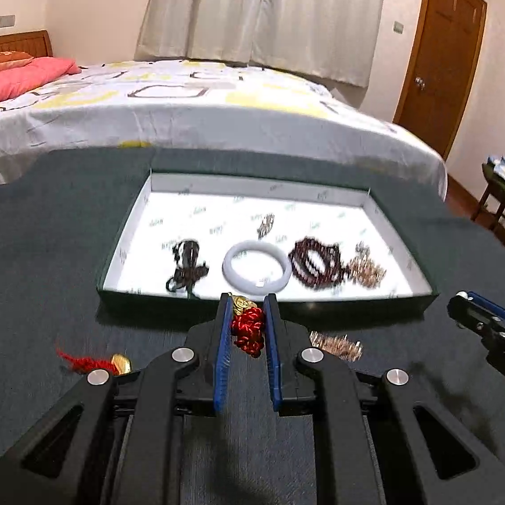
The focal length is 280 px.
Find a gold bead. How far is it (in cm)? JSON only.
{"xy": [248, 329], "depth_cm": 11.5}
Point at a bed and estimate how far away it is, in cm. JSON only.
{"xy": [160, 112], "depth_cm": 54.5}
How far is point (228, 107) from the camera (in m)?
0.556
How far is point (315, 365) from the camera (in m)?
0.070
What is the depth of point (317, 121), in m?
0.575
